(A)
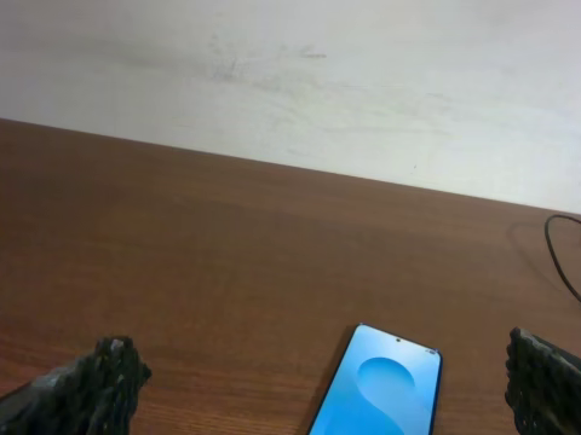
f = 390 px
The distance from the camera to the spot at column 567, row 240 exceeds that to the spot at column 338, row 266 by 108mm.
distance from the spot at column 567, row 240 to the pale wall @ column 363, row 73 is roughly 373mm
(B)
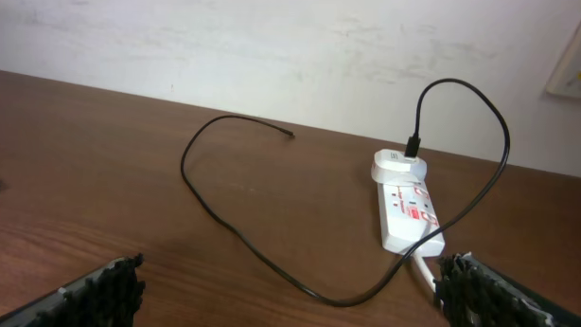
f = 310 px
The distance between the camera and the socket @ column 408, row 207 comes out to 379mm.
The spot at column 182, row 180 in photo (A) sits 537mm from the camera.
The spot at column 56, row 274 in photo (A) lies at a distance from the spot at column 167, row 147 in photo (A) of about 312mm.
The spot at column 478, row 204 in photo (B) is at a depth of 451mm.
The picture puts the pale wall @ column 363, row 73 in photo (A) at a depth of 545mm.
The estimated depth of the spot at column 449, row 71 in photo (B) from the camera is 526mm.
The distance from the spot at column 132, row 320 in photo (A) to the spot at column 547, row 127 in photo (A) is 588mm.
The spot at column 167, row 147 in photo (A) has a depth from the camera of 628mm.
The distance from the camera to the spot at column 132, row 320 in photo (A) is 322mm.
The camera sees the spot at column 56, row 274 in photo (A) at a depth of 359mm.
